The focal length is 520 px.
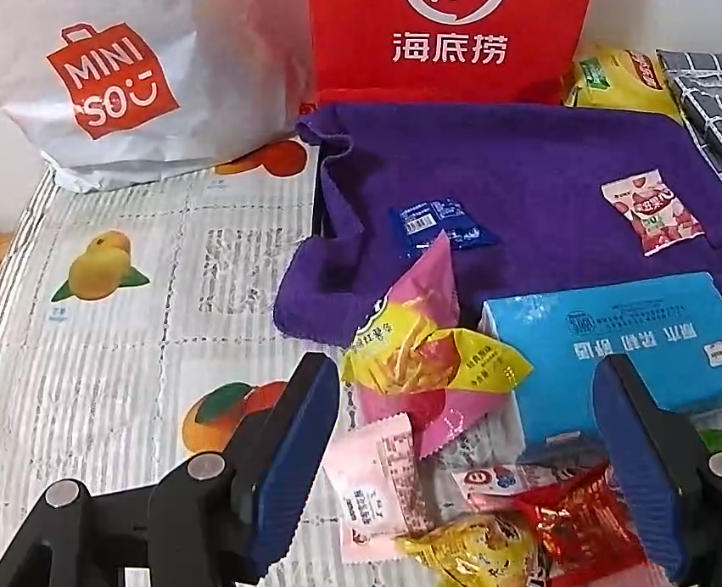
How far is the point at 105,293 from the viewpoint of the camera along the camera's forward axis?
358mm

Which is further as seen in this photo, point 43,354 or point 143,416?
point 43,354

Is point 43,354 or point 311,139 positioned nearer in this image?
point 43,354

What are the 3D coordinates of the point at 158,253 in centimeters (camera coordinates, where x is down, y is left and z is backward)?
(-2.7, 15.6, -37.9)

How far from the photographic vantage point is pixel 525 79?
402mm

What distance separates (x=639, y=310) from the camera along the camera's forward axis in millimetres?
261

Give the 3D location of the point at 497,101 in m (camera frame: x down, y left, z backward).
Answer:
(-0.167, -0.116, -0.422)

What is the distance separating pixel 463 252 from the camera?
0.36 metres

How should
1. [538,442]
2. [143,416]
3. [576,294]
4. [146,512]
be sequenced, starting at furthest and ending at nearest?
[143,416] > [576,294] > [538,442] > [146,512]

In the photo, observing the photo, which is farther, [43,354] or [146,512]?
[43,354]

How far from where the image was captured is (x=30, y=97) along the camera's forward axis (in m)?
0.34

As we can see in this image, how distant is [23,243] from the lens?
0.39 meters

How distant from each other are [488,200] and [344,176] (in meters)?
0.11

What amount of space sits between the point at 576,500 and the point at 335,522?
126 millimetres

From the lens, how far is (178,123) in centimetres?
37.7

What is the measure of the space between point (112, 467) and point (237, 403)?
9.3cm

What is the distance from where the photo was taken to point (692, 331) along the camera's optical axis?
9.83 inches

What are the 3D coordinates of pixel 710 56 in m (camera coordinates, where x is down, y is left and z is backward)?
(-0.257, -0.376, -0.433)

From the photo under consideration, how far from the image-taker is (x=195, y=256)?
376 mm

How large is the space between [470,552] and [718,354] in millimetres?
174

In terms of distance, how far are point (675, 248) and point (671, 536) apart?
14.13 inches

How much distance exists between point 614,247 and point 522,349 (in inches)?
6.59

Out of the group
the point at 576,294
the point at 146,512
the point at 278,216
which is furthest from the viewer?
the point at 278,216
